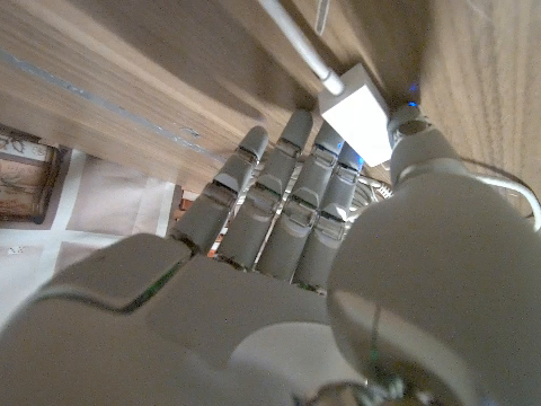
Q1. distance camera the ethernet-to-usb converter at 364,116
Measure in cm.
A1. About 11.5 cm.

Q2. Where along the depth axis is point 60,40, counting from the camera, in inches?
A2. Somewhere near 5.7 in.

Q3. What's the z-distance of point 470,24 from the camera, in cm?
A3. Roughly 7.9 cm.

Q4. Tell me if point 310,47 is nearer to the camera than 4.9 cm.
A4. nope

